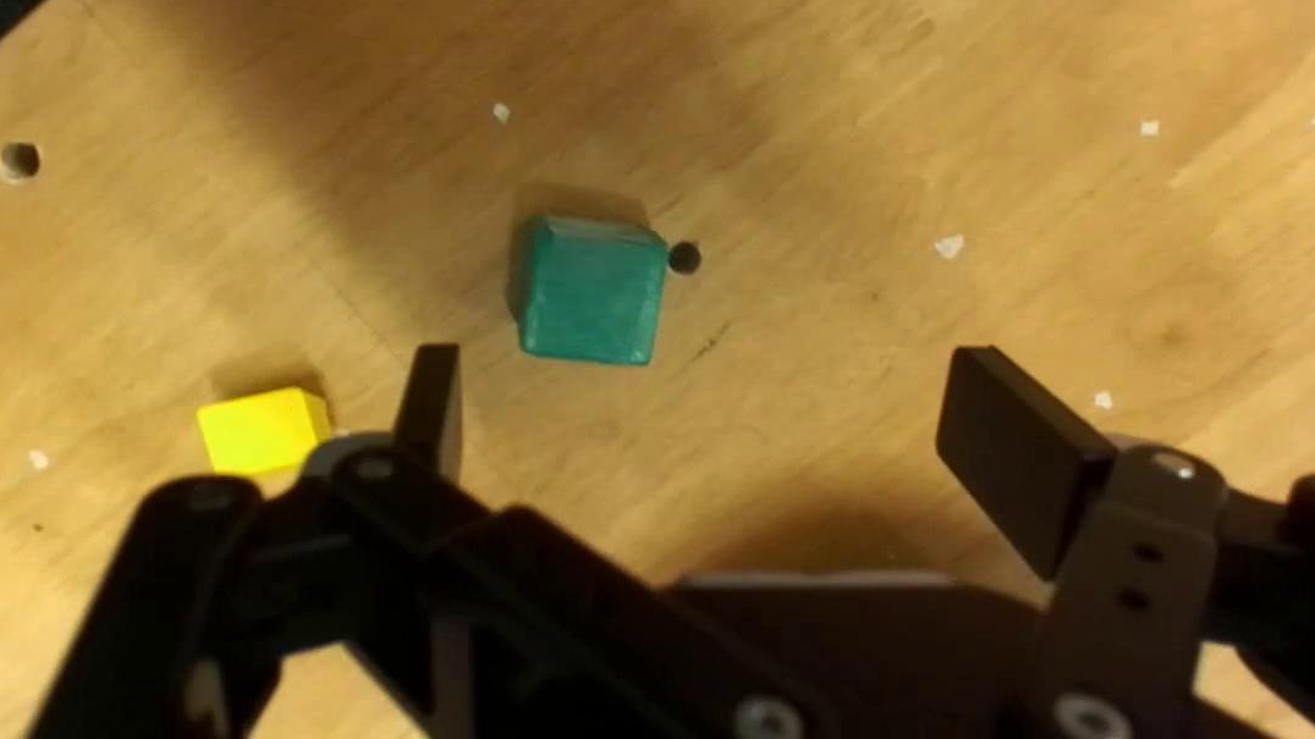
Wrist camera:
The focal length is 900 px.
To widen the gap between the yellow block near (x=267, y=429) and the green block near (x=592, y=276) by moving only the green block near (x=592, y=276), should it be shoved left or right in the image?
right
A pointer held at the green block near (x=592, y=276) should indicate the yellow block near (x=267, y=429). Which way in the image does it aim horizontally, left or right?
left
